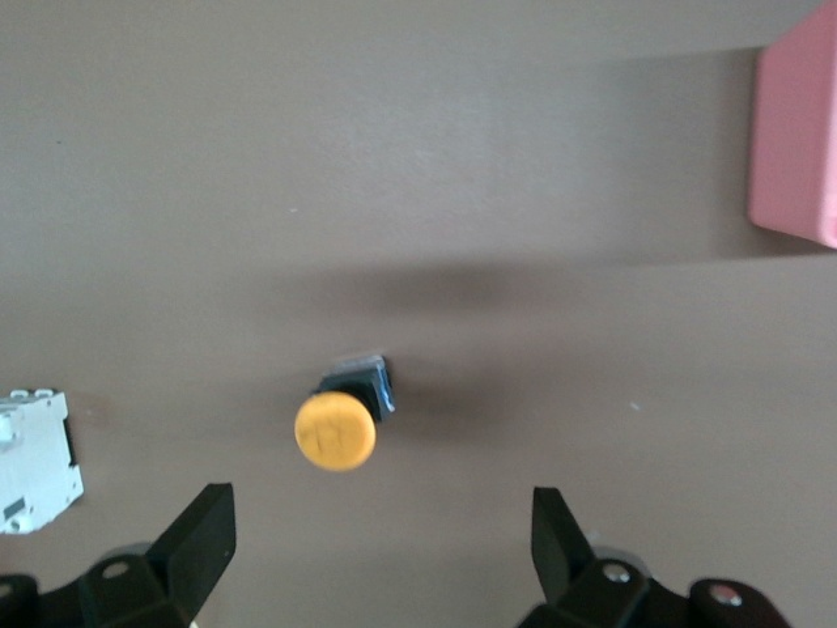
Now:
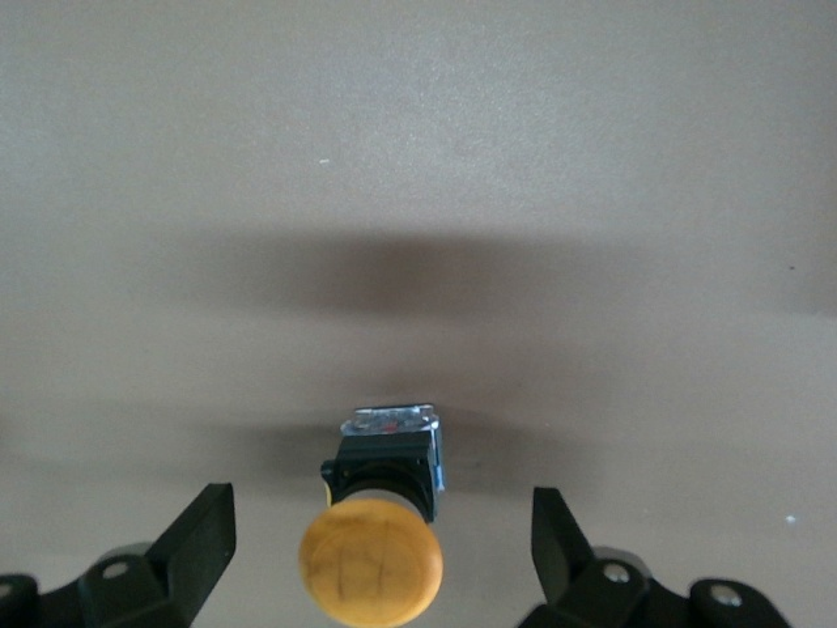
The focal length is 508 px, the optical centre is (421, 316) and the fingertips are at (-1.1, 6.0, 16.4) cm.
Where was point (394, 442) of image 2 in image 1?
[353, 375]
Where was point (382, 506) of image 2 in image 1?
[340, 398]
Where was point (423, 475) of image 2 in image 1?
[370, 391]
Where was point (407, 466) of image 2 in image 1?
[360, 386]
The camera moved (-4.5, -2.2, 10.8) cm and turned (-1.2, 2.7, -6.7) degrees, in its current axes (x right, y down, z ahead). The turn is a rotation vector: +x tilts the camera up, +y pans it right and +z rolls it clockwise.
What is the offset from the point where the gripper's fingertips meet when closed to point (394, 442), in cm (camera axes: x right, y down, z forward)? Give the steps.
In image 1: (353, 375)
Lens distortion: small
Corrected for the turn = (353, 375) rotated by (1.2, -2.7, 6.7) degrees = (323, 355)
Shift in y = 355 - 442 = -87 px
Pixels from centre = 355 - 316 = 39 px
Depth = (focal length × move down - pixels from centre × move ahead) / shift = (508 × (-2.2) - 39 × 10.8) / (-87) = (-1117.6 - 421.2) / (-87) = -1538.8 / (-87) = 17.7 cm
Right of the camera = (x - centre x) × depth / focal length = (394 - 421) × 17.7 / 508 = -0.9 cm
Down from the camera = (y - centre y) × depth / focal length = (442 - 316) × 17.7 / 508 = 4.4 cm
Offset = (right, down, depth) - fingertips = (-0.9, 4.4, 17.7) - (-1.1, 6.0, 16.4) = (0.2, -1.6, 1.3) cm
Would closing now pinch that exact spot? maybe
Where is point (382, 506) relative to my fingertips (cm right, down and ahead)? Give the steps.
In image 1: (340, 398)
Lens distortion: small
Corrected for the turn = (340, 398) rotated by (1.2, -2.7, 6.7) degrees = (307, 376)
Shift in y = 376 - 506 = -130 px
Pixels from centre = 376 - 316 = 60 px
Depth = (focal length × move down - pixels from centre × move ahead) / shift = (508 × (-2.2) - 60 × 10.8) / (-130) = (-1117.6 - 648) / (-130) = -1765.6 / (-130) = 13.6 cm
Right of the camera = (x - centre x) × depth / focal length = (382 - 421) × 13.6 / 508 = -1.0 cm
Down from the camera = (y - centre y) × depth / focal length = (506 - 316) × 13.6 / 508 = 5.1 cm
Offset = (right, down, depth) - fingertips = (-1.0, 5.1, 13.6) - (-1.1, 6.0, 16.4) = (0.1, -0.9, -2.8) cm
Would closing now pinch that exact spot? maybe
